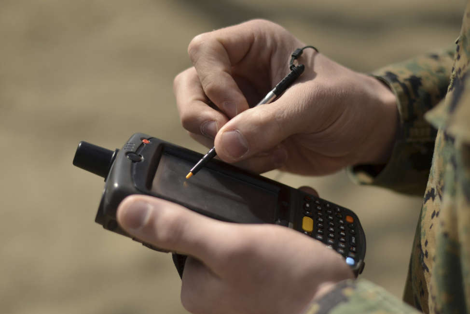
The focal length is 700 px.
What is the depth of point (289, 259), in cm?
31.5
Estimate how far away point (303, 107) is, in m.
0.406
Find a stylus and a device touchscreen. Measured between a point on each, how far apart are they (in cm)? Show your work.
Stylus: at (263, 101), depth: about 41.6 cm
Device touchscreen: at (214, 192), depth: about 37.0 cm
Difference across the image: about 5.9 cm
Depth difference = 41.6 - 37.0 = 4.6 cm
Total distance = sqrt(difference across the image^2 + depth difference^2) = sqrt(5.9^2 + 4.6^2) = 7.5 cm
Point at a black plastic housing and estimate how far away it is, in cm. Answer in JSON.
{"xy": [233, 189], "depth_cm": 38.0}
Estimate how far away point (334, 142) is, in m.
0.462
